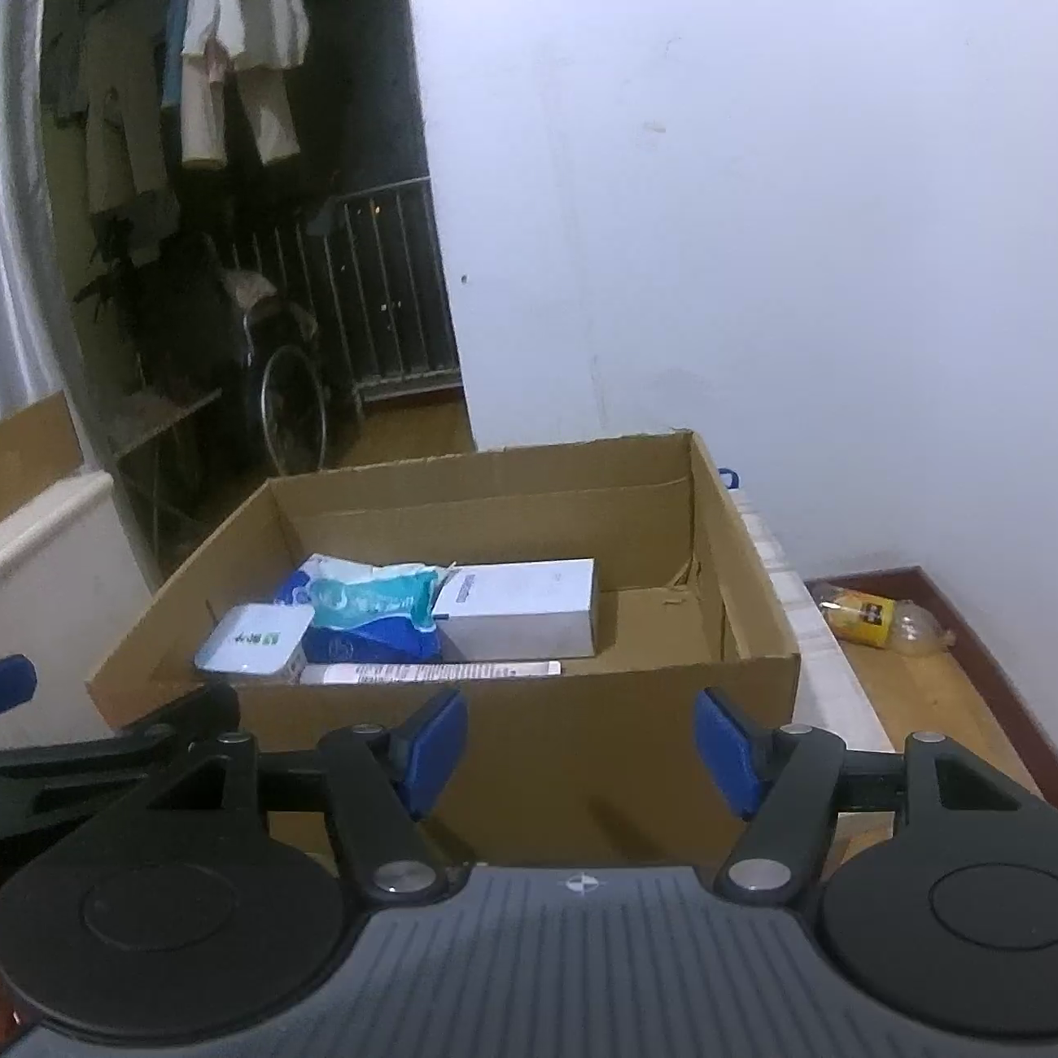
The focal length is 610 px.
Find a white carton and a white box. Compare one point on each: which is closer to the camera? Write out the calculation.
White carton: at (255, 640), depth ≈ 30.3 cm
White box: at (508, 611), depth ≈ 35.2 cm
Compare the depths: 30.3 < 35.2
Answer: white carton
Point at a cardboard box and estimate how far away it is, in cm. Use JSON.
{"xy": [580, 766], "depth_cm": 18.8}
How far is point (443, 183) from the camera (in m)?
0.96
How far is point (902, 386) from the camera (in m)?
1.01
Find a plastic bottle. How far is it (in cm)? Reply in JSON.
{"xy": [865, 618], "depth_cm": 105.4}
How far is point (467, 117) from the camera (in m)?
0.88
